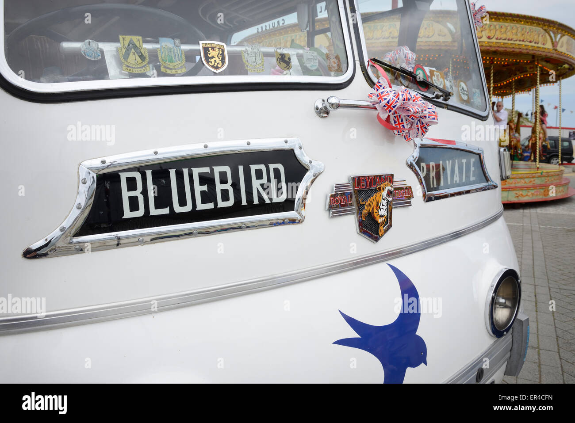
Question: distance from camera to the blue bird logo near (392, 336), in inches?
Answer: Around 56.9 in

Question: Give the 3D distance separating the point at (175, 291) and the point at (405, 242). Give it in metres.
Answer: Around 0.753 m

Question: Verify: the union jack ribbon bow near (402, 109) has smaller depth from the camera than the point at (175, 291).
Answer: No

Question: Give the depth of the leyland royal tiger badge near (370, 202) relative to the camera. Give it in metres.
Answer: Around 1.492 m

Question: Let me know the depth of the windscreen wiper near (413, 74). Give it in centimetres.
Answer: Around 165.8 cm

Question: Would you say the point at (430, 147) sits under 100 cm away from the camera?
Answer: No

